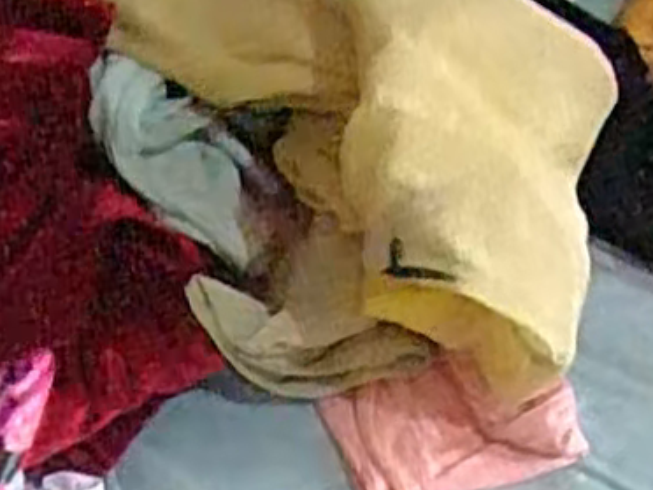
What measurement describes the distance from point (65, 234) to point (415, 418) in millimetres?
202

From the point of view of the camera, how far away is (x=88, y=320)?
1.980 ft

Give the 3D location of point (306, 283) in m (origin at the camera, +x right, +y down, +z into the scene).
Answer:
(-0.011, 0.020, 0.618)

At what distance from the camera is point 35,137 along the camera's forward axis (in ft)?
1.944

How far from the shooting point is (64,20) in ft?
2.019

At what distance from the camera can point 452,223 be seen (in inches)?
19.29

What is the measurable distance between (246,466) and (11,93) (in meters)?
0.218

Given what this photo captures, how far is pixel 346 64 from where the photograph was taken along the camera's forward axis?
58.6 cm

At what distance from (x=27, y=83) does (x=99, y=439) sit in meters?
0.183

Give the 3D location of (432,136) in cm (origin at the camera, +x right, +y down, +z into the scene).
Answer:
(4.5, -4.6, 50.5)

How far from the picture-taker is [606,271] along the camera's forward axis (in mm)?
648

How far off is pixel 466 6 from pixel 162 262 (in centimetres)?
19.5

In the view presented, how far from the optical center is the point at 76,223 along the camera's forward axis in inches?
23.93

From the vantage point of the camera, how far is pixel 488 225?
49.4cm

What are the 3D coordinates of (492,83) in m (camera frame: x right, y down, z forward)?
(0.076, -0.074, 0.547)

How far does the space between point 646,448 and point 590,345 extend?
0.061 meters

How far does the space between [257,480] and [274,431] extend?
0.029 meters

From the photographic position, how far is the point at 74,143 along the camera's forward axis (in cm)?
59.2
